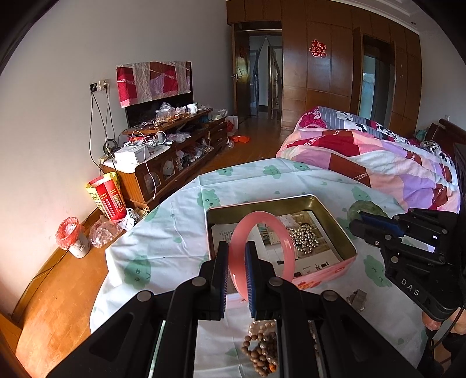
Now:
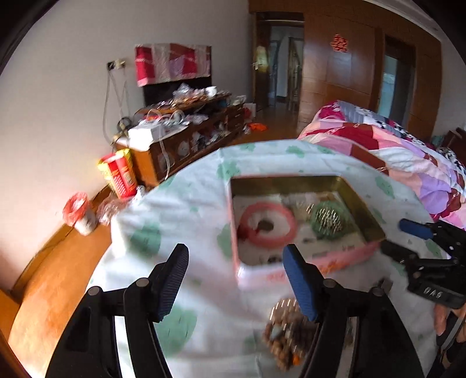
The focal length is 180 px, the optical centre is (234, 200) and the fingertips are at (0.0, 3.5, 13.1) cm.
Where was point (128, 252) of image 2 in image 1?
[123, 282]
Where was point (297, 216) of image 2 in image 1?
[273, 239]
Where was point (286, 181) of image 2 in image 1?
[262, 205]
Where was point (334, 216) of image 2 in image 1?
[309, 235]
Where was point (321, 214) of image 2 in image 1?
[296, 235]
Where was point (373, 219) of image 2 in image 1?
[345, 236]
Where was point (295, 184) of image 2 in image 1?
[270, 207]
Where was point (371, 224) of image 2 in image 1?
[344, 241]
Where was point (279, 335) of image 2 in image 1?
[256, 347]
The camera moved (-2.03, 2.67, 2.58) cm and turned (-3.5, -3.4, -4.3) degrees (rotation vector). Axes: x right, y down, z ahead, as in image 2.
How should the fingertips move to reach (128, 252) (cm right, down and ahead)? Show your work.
In image 1: (123, 282)
Lens distortion: too large to triangulate
Depth by eye: about 18.0 cm
Right of the camera: about -12.7 cm
Down from the camera: about 6.2 cm
From the fingertips = (right, down, depth) - fingertips = (-12.7, 6.2, 18.0) - (0.0, 3.5, 13.1) = (-12.7, 2.7, 4.9) cm
Between the fingers? no
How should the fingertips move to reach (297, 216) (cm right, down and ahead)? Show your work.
In image 1: (273, 239)
Lens distortion: too large to triangulate
Depth by eye: about 25.7 cm
Right of the camera: about 9.4 cm
Down from the camera: about 2.4 cm
From the fingertips = (right, down, depth) - fingertips = (9.4, 2.4, 25.7) - (0.0, 3.5, 13.1) = (9.4, -1.1, 12.6) cm
Between the fingers? no
